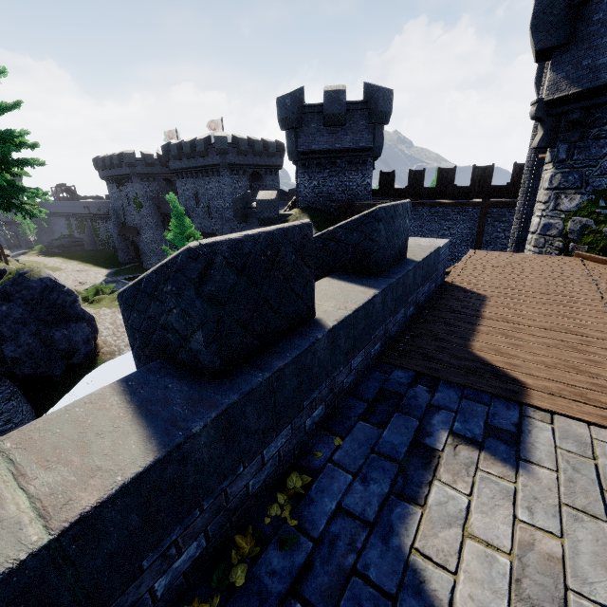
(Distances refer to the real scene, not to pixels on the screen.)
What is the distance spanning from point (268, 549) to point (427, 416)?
1.99 m

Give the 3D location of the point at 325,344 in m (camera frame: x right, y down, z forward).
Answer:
(0.21, 0.39, 2.87)

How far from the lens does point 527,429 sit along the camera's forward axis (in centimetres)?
301

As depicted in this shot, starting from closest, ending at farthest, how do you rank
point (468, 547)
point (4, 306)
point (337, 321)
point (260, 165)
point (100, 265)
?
1. point (468, 547)
2. point (337, 321)
3. point (4, 306)
4. point (260, 165)
5. point (100, 265)

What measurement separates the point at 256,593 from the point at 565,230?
40.6ft

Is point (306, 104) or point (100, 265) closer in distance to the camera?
point (306, 104)

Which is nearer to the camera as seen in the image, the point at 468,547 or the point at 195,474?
the point at 195,474

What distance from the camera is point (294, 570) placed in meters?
1.98

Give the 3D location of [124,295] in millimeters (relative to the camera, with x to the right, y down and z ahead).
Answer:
(-1509, -68, 2562)

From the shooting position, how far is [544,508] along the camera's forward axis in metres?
2.28

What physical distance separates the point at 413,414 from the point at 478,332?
2.38m

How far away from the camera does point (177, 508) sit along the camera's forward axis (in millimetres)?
1737

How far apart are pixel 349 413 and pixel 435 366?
4.80 feet

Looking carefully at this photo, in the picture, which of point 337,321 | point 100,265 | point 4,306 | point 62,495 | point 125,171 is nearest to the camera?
point 62,495

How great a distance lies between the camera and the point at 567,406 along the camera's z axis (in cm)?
323

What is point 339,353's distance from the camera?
3146 mm

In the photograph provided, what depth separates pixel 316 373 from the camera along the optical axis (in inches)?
111

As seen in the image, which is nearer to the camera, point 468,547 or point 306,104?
point 468,547

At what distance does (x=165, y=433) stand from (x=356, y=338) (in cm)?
223

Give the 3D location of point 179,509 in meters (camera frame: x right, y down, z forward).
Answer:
(-0.71, 1.19, 1.75)

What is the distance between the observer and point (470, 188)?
62.4 ft

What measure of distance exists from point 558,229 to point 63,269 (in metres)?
62.0

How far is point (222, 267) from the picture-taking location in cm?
204
